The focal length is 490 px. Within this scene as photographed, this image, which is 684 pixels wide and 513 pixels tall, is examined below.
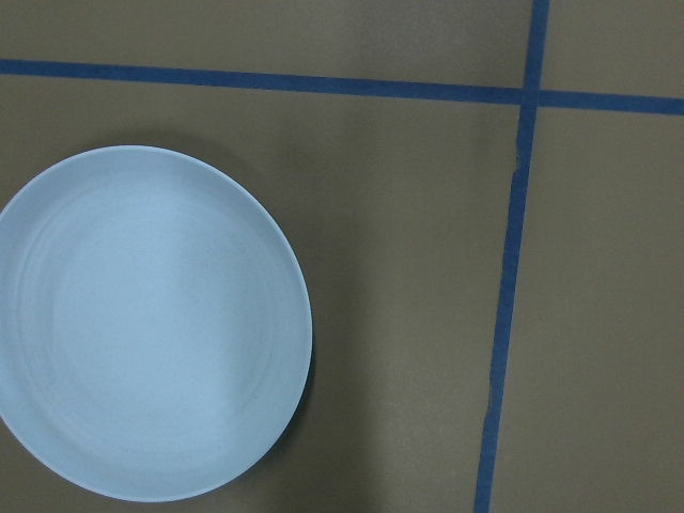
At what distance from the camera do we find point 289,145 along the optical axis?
0.322 metres

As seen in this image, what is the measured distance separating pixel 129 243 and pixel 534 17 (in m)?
0.296

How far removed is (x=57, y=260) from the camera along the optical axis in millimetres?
334

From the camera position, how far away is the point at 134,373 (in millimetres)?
340

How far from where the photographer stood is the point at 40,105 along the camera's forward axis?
33.6 centimetres

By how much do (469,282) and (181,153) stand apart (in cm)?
20.8

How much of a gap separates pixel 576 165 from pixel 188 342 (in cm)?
27.6

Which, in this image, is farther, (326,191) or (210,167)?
(326,191)

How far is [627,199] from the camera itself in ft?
0.997

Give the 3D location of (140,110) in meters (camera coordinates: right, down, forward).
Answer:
(-0.135, -0.096, 0.330)

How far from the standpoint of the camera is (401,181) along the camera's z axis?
31.6 centimetres

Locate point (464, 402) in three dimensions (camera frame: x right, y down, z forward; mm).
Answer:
(79, 97, 324)

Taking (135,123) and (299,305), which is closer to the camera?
(299,305)

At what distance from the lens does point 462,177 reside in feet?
1.025

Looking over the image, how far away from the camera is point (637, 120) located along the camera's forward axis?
0.300m

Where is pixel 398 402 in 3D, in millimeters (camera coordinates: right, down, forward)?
(36, 98, 329)

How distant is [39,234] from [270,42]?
19.9 cm

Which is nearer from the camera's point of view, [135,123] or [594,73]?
[594,73]

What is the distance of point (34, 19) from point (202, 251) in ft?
0.636

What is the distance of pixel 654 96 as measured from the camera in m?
0.297

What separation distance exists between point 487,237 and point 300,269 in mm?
123
